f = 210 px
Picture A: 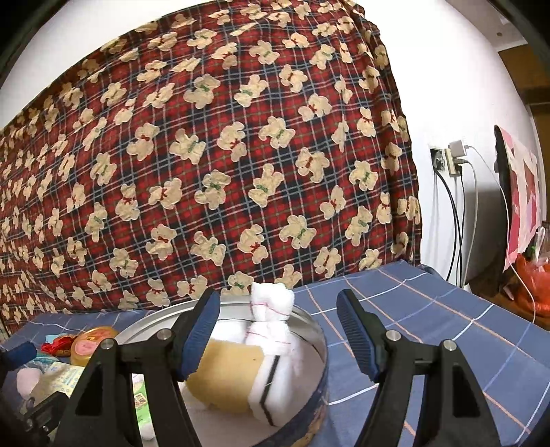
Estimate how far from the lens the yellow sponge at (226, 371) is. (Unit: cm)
15.4 centimeters
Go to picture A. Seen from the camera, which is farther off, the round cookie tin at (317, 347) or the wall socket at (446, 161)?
the wall socket
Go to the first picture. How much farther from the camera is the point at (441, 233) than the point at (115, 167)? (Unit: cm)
19.6 centimeters
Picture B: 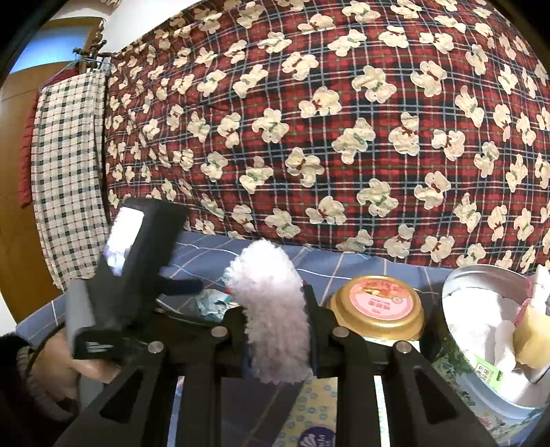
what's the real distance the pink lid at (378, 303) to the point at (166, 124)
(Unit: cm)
62.0 centimeters
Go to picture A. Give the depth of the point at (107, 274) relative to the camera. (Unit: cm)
36.2 centimeters
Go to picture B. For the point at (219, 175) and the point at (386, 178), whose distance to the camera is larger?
the point at (219, 175)
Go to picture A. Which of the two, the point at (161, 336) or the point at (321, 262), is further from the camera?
the point at (321, 262)
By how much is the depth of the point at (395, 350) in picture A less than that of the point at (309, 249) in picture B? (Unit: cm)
38.6 centimeters
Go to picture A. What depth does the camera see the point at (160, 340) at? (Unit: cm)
6.8 centimeters
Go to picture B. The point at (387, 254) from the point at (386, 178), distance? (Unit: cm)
15.8 centimeters
